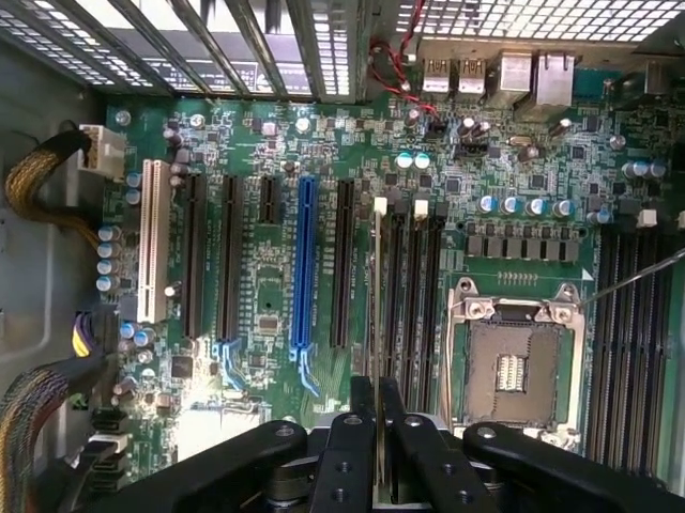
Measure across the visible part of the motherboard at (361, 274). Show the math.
Actual span ≈ 27.2 cm
Opposite edges: (100, 290), (600, 260)
Span in the image = √((600 − 100)² + (290 − 260)²) = 501 px
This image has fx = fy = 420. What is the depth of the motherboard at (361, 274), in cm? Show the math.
Distance from the camera = focal length × actual span / span in the image = 420 × 27.2 / 501 = 22.8 cm
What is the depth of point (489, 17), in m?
0.173
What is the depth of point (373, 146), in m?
0.230
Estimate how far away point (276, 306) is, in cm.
23.4
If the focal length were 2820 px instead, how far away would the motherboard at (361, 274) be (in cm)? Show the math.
Distance from the camera = focal length × actual span / span in the image = 2820 × 27.2 / 501 = 153.1 cm
